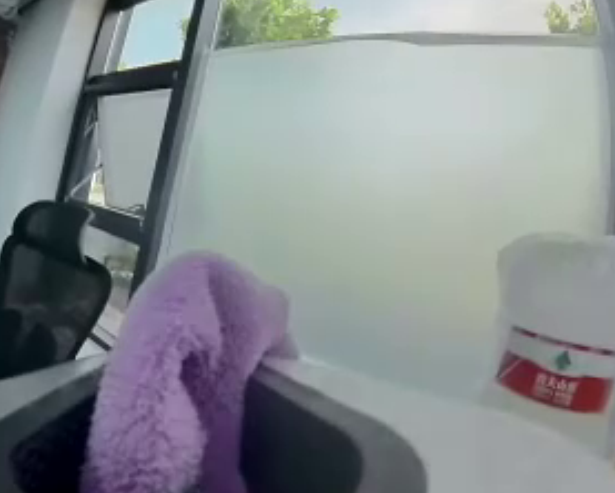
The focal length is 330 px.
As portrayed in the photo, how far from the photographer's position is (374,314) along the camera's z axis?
121.4cm

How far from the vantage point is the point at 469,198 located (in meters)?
1.108

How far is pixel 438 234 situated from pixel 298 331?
0.599 metres

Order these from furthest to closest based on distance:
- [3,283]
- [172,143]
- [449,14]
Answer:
[172,143] → [449,14] → [3,283]

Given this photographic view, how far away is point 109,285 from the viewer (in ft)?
2.678

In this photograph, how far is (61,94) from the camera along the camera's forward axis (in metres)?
1.561

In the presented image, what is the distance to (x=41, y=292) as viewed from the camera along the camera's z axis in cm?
81.1

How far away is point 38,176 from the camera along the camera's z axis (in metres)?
1.577

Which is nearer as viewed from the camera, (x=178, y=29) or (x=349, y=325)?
(x=349, y=325)

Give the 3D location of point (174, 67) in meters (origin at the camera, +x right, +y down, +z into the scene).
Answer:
(-0.634, -0.911, 1.447)

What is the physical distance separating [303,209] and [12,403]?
126.7 centimetres

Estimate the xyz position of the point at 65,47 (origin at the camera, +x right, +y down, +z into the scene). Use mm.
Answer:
(-1465, -1261, 1489)

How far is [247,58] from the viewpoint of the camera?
1.387 m

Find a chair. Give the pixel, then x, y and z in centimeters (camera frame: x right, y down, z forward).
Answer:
(34, 292), at (-81.6, 17.9, 81.0)

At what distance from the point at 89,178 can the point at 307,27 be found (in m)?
1.656

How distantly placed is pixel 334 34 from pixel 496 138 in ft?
2.433

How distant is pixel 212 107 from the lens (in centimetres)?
145.7

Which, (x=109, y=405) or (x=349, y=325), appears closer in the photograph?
(x=109, y=405)
